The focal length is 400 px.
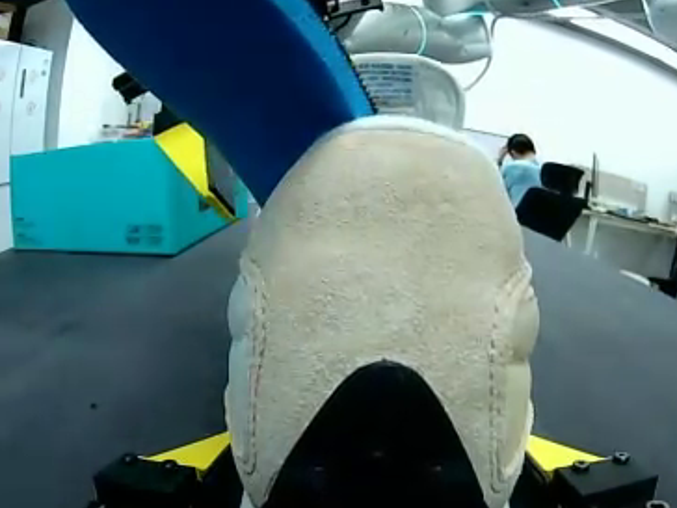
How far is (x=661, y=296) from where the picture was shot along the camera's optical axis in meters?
0.399

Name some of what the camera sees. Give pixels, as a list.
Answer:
- blue underside [205, 17]

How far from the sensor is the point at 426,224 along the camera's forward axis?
0.088 metres

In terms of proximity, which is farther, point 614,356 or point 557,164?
point 557,164

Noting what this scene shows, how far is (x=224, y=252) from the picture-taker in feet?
1.558

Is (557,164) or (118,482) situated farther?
(557,164)

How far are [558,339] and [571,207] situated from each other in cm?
194.9

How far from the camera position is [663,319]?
1.047 ft

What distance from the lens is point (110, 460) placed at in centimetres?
12.7

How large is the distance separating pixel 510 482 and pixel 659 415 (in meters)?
0.173

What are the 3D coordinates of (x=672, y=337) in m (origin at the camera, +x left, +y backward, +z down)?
(-0.317, -0.269, 0.074)

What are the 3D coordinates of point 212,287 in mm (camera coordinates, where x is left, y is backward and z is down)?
(115, -347, 29)

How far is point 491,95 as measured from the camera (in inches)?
115.47

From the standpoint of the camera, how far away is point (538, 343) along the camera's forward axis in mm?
260

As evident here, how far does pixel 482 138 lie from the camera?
9.778 feet

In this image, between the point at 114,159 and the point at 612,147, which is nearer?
the point at 114,159

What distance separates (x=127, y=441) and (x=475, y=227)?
0.531 ft

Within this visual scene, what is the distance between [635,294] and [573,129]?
128.73 inches
